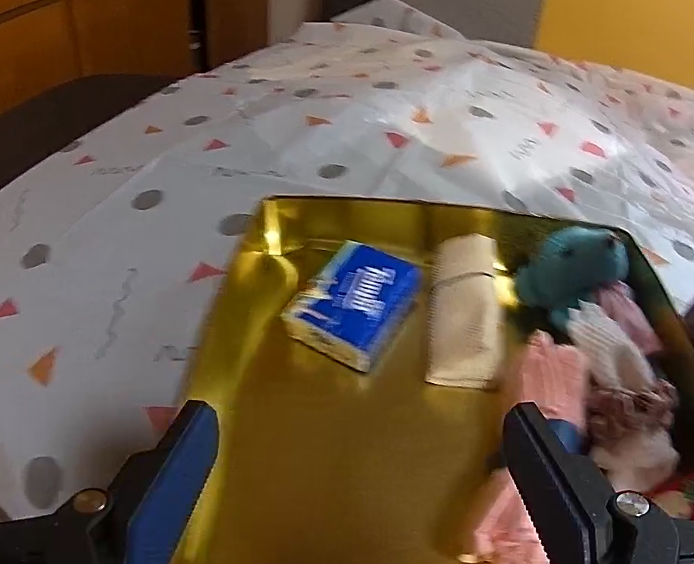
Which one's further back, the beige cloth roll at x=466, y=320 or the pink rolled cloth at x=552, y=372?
The beige cloth roll.
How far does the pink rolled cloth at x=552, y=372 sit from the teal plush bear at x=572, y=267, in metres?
I get 0.087 metres.
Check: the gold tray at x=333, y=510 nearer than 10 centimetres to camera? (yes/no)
no
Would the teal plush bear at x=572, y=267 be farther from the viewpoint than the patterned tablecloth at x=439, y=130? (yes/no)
no
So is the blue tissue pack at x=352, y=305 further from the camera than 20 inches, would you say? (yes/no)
no
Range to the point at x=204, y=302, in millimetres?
Depth: 311 millimetres.
